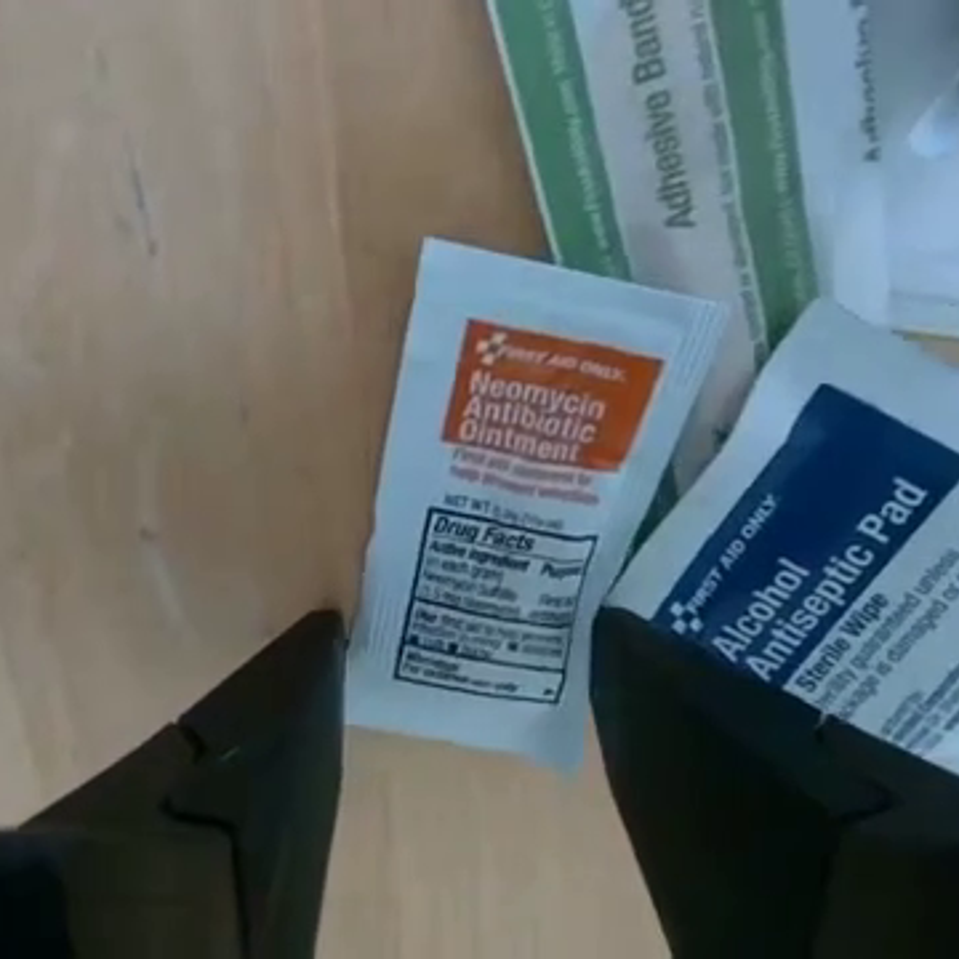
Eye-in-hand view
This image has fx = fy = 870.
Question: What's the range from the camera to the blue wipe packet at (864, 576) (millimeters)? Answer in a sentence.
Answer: The blue wipe packet at (864, 576) is at a depth of 105 millimeters.

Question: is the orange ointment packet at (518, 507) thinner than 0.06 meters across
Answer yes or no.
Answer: yes

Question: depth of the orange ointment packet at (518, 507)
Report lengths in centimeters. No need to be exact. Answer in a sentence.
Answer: Seen from the camera, the orange ointment packet at (518, 507) lies at a depth of 10 centimeters.

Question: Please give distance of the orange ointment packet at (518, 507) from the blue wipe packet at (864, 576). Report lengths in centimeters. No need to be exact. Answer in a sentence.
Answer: Taking depth into account, the orange ointment packet at (518, 507) and the blue wipe packet at (864, 576) are 4 centimeters apart.

